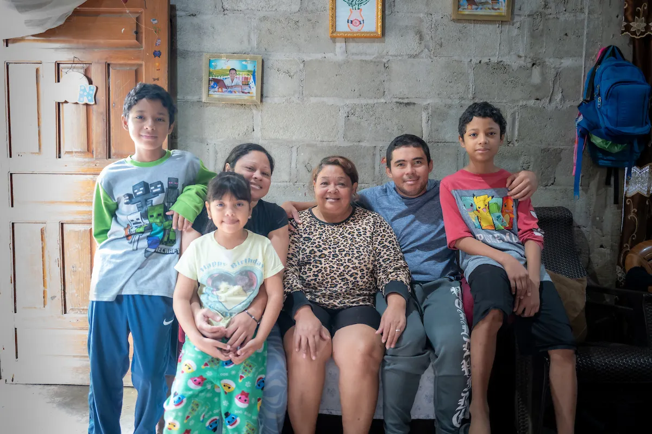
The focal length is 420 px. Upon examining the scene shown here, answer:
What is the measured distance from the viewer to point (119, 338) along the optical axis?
1592 mm

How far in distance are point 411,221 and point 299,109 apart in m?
0.93

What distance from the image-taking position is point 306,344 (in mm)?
1543

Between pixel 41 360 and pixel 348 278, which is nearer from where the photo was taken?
pixel 348 278

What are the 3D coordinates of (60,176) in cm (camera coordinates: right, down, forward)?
(-145, -22, 231)

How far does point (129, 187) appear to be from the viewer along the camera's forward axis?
5.29ft

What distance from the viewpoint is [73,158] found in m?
2.30

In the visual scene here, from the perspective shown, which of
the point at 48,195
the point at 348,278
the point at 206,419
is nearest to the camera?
the point at 206,419

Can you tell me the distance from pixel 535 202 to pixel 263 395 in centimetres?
186

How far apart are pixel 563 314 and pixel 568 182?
1.06 metres

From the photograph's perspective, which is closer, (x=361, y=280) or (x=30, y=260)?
(x=361, y=280)

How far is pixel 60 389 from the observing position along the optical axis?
2.30 m

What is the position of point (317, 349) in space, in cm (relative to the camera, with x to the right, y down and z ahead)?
(-3, 48, 154)

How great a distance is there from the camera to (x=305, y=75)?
2357 mm

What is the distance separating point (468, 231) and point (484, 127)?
458 millimetres

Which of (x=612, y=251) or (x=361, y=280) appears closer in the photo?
(x=361, y=280)

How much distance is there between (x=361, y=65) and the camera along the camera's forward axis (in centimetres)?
235

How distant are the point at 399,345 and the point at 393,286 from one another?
22 centimetres

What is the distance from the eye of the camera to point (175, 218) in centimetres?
160

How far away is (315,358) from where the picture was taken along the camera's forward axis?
153 cm

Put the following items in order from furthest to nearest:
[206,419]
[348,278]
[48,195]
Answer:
1. [48,195]
2. [348,278]
3. [206,419]

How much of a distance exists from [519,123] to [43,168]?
8.67 ft

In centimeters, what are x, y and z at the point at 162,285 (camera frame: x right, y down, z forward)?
(-61, 26, 158)
